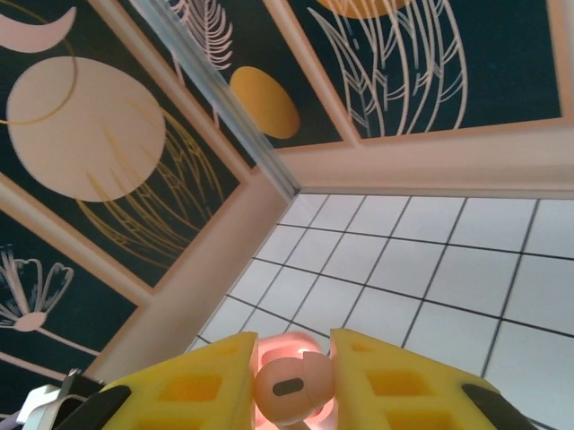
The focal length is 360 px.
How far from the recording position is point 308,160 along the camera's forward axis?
32.14 inches

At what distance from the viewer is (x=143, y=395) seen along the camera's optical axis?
2.41 inches

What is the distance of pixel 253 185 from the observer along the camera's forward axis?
869mm

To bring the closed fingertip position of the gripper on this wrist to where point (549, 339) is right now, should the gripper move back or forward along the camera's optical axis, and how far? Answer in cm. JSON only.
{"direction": "forward", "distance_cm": 29.1}

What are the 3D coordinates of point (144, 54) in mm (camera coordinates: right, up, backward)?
(-274, 318, -679)

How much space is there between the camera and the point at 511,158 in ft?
1.70

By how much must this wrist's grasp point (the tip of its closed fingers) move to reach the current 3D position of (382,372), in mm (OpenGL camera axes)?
(17, 4, 23)

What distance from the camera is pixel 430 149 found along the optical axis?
0.59m

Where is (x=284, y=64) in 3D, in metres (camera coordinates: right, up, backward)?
(-0.003, 0.274, -0.624)

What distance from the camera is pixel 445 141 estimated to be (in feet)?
1.85

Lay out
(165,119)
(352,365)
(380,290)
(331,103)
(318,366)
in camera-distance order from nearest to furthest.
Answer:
(352,365) → (318,366) → (380,290) → (331,103) → (165,119)

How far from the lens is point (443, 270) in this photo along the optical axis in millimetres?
514

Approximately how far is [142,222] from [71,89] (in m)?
0.26

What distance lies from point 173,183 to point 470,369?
61.1 cm

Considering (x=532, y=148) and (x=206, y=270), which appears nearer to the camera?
(x=532, y=148)

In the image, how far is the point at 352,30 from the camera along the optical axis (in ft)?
1.65

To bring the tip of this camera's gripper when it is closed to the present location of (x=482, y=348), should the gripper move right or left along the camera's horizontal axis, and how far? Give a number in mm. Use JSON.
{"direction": "right", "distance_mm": 230}

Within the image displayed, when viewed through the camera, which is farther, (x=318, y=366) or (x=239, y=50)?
(x=239, y=50)

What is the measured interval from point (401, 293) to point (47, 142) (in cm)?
62.3

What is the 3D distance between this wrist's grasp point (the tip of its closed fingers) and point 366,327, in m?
0.46

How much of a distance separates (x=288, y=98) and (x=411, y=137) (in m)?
0.25

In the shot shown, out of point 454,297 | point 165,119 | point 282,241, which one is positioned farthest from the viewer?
point 282,241

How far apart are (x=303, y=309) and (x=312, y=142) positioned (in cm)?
35.1

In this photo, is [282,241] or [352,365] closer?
[352,365]

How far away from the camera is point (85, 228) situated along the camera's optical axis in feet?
2.08

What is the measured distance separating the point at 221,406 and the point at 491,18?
0.49 metres

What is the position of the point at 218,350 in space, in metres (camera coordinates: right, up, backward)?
(-0.015, -0.029, -0.078)
